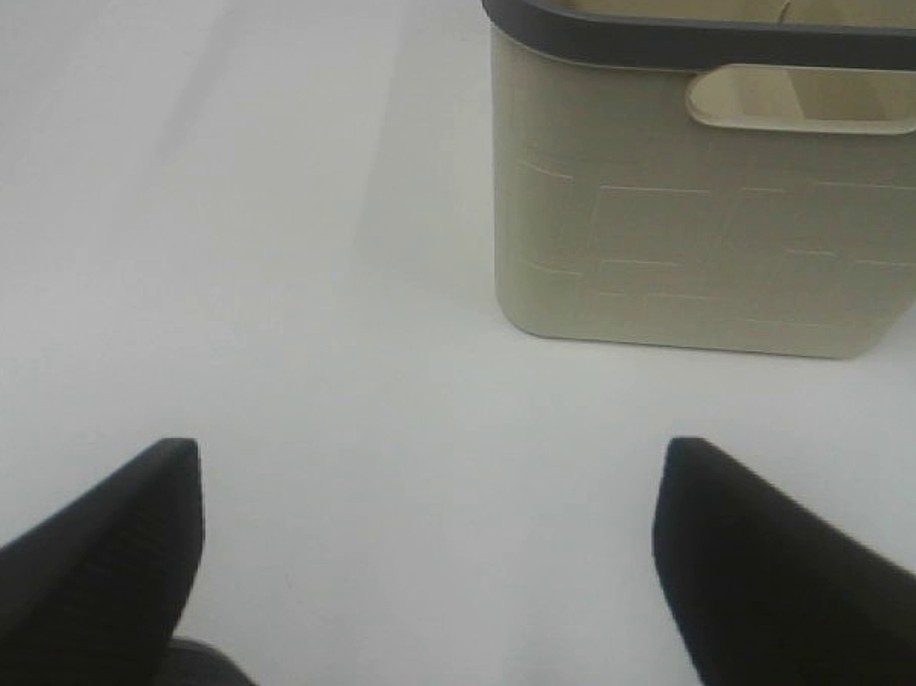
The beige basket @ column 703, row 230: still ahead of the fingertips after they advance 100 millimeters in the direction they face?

Yes.

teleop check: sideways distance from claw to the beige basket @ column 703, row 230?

Right 126 millimeters.

